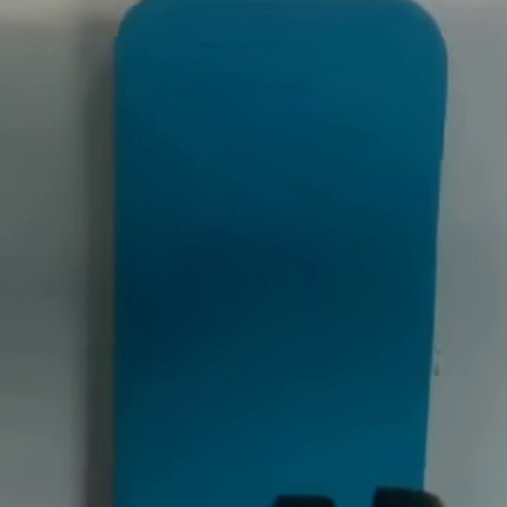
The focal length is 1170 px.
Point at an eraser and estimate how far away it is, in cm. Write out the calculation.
Location: (276, 278)
Edges: (114, 345), (432, 355)
Size in pixels = √((432 - 114)² + (355 - 345)²) = 318 px
Physical size ≈ 5.0 cm
Depth = focal length × physical size / size in pixels = 1170 × 5.0 / 318 = 18.4 cm
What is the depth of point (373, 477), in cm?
18.7
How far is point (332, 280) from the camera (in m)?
0.18
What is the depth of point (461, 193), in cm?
21.0
